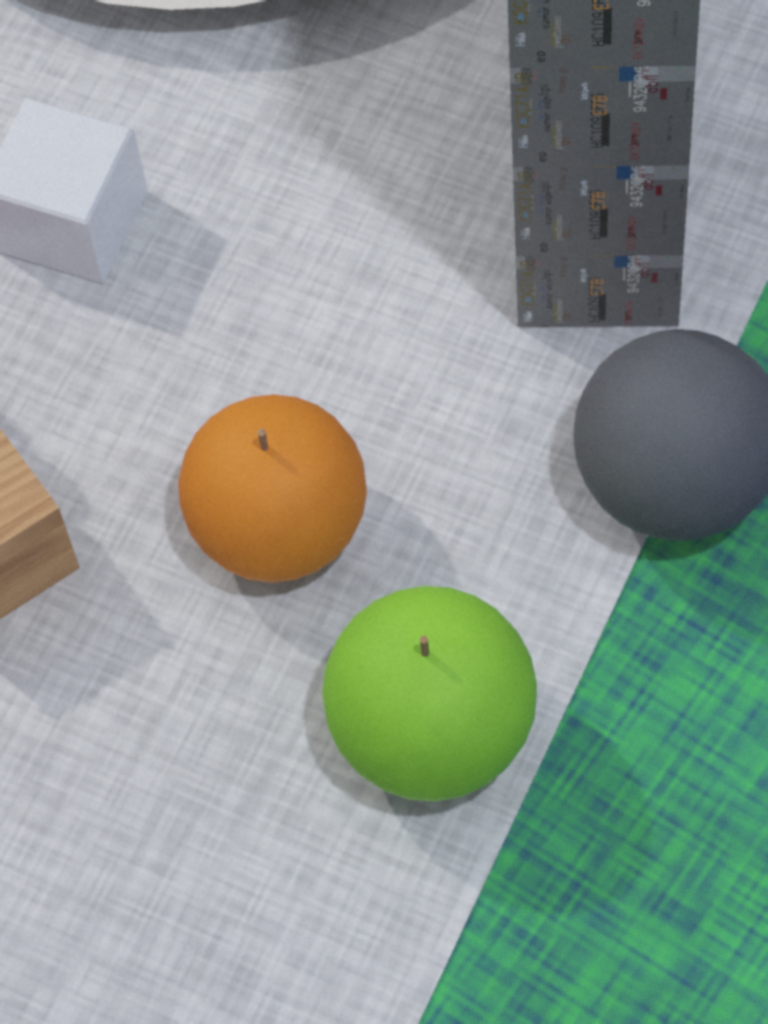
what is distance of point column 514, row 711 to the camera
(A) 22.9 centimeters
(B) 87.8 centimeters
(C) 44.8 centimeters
B
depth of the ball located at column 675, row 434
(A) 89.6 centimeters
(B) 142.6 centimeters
A
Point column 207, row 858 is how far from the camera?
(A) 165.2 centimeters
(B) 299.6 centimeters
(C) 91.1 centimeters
C
